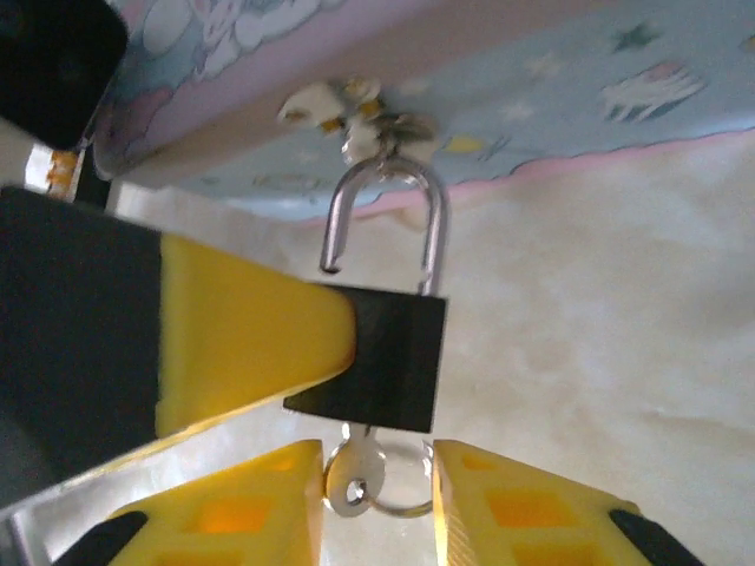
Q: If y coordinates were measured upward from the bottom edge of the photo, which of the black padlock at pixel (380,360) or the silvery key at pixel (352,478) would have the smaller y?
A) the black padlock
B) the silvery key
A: B
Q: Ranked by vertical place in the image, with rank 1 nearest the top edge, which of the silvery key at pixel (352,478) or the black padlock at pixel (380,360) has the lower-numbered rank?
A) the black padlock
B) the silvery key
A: A
